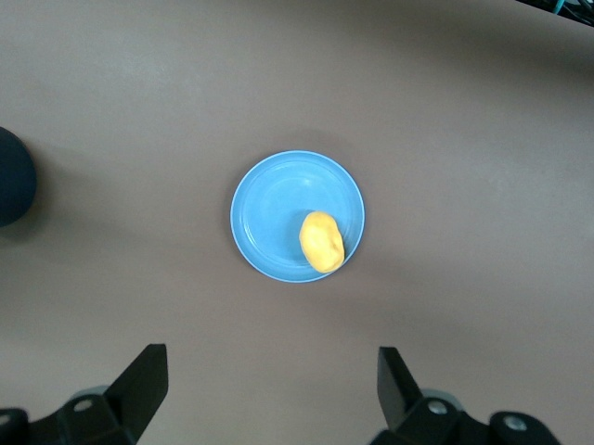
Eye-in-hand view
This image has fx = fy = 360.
I need to line up with the plain light-blue plate located at 291,184. How far sideways?
Right 0.3 centimetres.
fingertips to the plain light-blue plate located at 291,184, forward component along the approach axis only?
38.9 centimetres.
Up-down offset from the TCP line to the plain light-blue plate located at 291,184, per the wrist camera?
Up 7.4 centimetres.
